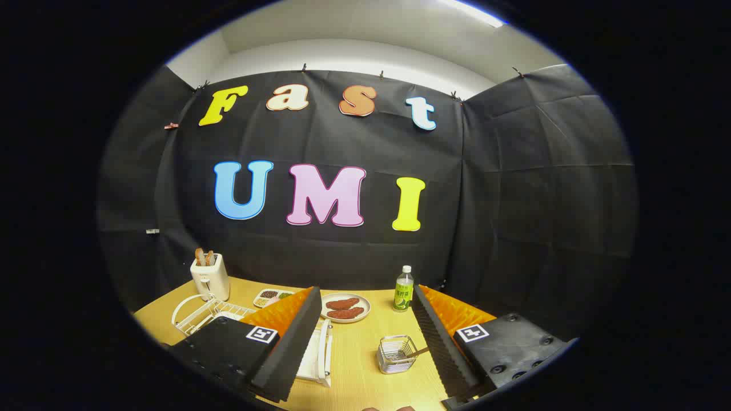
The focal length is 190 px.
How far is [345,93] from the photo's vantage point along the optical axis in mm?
819

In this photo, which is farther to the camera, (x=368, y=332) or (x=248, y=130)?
(x=248, y=130)

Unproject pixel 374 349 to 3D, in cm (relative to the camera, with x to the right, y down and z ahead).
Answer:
(1.1, 43.1, 38.0)

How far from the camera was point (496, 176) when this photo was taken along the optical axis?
2.686ft

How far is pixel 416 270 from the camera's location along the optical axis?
3.089 feet

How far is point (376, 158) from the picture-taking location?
0.871 meters

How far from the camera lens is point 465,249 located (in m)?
0.960

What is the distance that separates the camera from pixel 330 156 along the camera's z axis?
2.667 feet

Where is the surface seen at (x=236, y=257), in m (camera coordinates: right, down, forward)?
(-0.646, 0.246, 0.705)

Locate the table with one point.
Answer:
[354, 365]

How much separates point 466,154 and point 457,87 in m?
0.719

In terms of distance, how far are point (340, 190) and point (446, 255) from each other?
0.728 m

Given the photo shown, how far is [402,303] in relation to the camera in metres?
0.578

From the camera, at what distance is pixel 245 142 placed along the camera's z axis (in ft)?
2.291

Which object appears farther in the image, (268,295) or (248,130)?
(248,130)

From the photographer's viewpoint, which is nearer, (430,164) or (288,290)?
(288,290)

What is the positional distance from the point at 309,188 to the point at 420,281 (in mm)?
802

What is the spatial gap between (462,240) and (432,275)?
0.955ft
